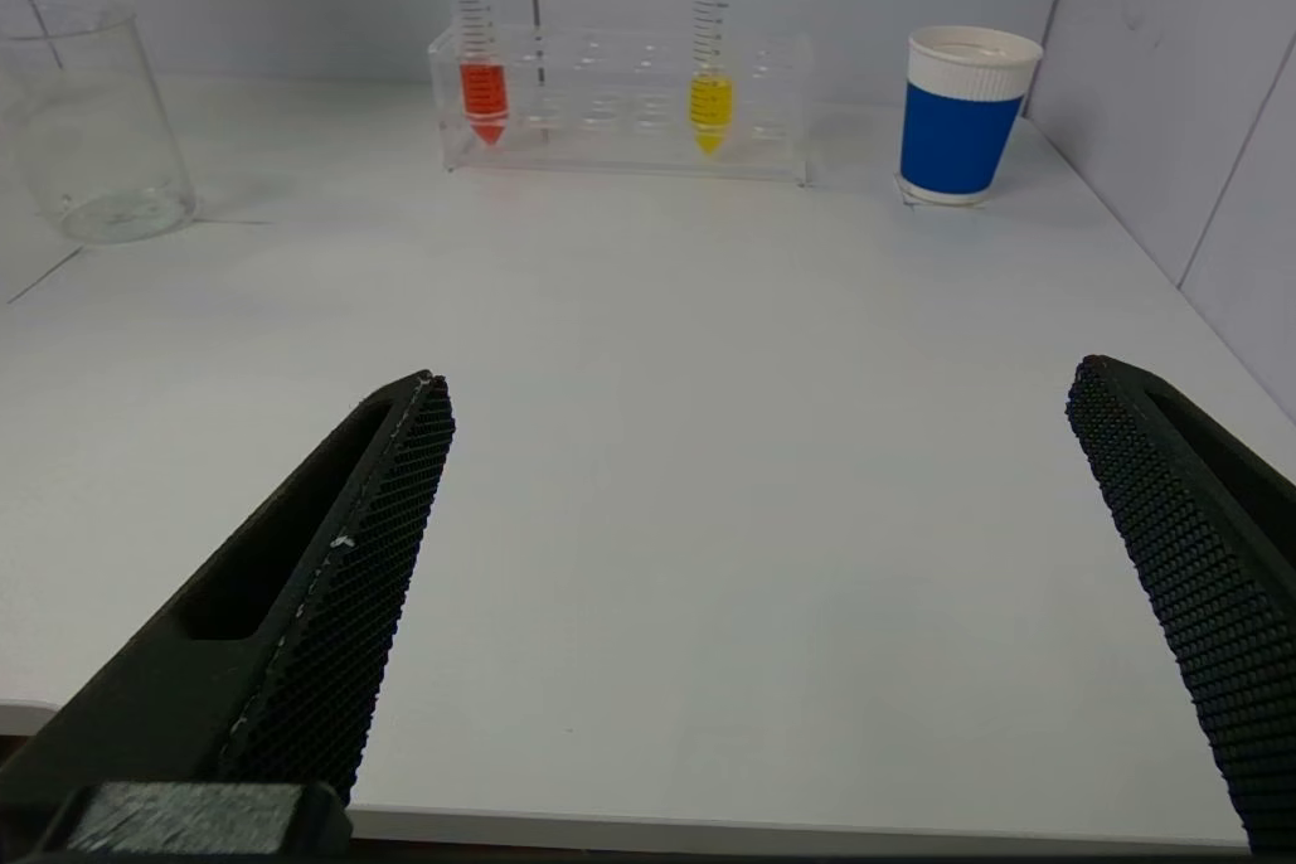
[request] Counting objects from the left edge of the photo, would the cup be counted before the test tube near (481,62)?
[reply] No
[request] To set a cup down right next to the cup, which side of the image should it go on, right or left?
[reply] Right
